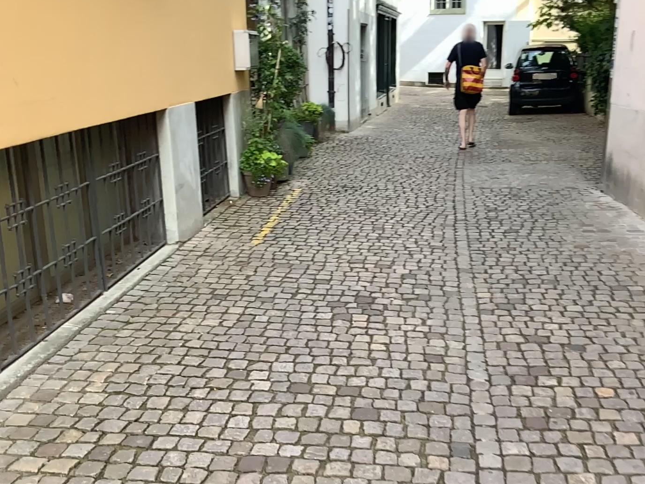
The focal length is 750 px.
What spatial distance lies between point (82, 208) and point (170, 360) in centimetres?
112

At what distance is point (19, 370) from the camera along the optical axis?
342 centimetres

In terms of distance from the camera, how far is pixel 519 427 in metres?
2.93

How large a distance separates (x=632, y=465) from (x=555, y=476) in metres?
0.30

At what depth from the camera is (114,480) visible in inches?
103

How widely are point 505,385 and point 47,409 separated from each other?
195cm

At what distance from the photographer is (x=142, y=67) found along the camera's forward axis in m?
4.87

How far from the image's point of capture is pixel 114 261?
4.61m

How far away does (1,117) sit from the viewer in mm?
3199

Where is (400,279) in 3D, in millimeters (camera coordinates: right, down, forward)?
(501, 242, 4825)

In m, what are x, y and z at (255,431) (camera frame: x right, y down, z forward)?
(-0.26, 0.74, 2.93)

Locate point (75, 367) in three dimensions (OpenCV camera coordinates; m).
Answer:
(-1.13, 0.58, 3.50)

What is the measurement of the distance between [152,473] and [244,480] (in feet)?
1.08

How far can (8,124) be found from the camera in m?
3.26

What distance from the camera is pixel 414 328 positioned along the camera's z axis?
3.99m

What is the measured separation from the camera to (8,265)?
3559mm

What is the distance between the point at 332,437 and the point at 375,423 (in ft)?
0.67
